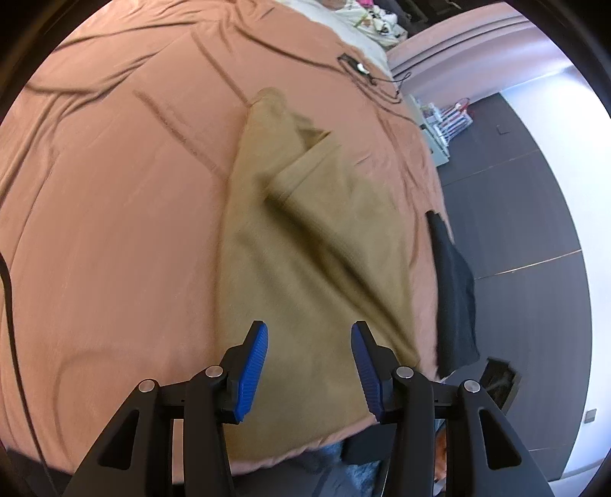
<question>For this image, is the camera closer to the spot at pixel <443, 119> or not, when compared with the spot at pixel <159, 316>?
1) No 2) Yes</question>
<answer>1</answer>
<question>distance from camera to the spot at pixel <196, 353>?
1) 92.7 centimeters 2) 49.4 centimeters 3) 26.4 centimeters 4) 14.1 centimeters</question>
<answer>4</answer>
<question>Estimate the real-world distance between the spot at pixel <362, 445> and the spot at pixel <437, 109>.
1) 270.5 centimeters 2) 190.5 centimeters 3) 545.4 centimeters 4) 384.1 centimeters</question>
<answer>2</answer>
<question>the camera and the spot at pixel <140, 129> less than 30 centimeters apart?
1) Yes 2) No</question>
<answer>1</answer>
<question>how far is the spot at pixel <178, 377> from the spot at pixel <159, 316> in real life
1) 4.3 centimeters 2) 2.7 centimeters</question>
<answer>1</answer>
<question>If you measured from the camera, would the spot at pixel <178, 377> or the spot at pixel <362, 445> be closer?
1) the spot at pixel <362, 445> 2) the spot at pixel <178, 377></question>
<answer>2</answer>
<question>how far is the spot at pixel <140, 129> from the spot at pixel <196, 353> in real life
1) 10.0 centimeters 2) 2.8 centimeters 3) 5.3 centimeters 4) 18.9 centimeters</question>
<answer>4</answer>
